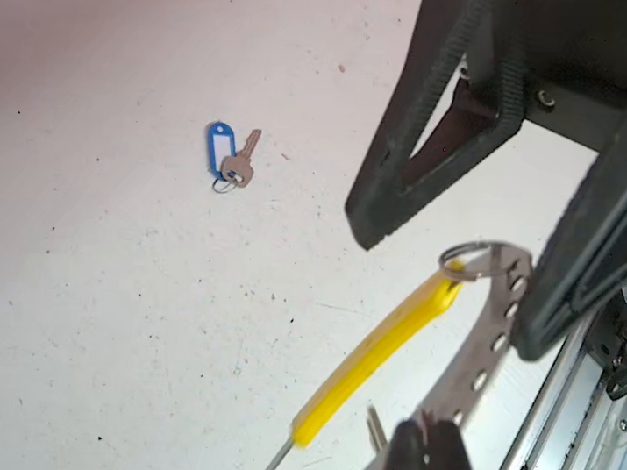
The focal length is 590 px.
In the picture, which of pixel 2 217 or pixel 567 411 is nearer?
pixel 2 217

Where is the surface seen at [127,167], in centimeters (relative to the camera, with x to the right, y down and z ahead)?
(-13.9, -5.3, 48.8)

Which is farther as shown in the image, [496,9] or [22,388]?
[22,388]

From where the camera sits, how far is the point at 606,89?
148 millimetres

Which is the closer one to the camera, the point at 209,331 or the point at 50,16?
the point at 209,331

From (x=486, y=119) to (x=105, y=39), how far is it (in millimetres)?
436

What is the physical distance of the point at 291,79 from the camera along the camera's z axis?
55.0cm

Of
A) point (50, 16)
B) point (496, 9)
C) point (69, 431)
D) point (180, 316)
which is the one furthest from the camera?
point (50, 16)

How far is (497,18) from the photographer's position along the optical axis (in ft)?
0.458

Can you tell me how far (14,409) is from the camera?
1.400 feet

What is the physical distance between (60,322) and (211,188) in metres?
0.133

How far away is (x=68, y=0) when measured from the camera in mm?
516

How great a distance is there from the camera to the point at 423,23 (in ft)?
0.435

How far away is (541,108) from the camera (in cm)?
16.6

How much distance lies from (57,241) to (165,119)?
0.383 ft

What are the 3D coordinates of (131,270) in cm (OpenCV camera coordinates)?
(-12.6, 1.9, 46.7)

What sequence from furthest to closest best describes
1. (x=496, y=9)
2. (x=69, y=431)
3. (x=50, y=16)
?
(x=50, y=16) → (x=69, y=431) → (x=496, y=9)

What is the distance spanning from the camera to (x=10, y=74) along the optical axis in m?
0.486

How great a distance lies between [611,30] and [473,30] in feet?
0.121

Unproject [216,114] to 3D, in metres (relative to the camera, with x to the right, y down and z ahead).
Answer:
(-0.080, -0.100, 0.520)

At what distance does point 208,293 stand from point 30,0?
0.269 meters

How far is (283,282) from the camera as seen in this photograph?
492mm

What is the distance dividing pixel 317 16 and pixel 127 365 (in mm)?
337
